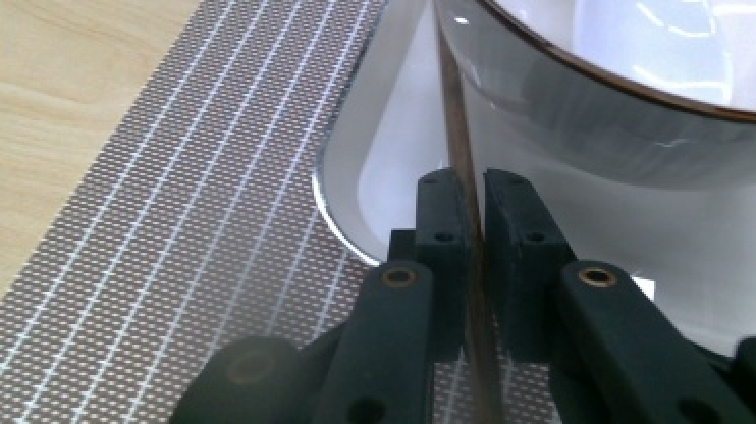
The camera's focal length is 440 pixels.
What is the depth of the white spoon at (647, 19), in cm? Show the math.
Physical size: about 3.7 cm
Endpoints: (575, 19), (714, 19)
Size in the image = 714 - 575 = 139 px
Distance from the camera = focal length * physical size / size in the image = 440 * 3.7 / 139 = 11.7 cm
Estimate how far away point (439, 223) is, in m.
0.082
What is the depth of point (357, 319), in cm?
6.0
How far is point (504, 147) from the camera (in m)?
0.127
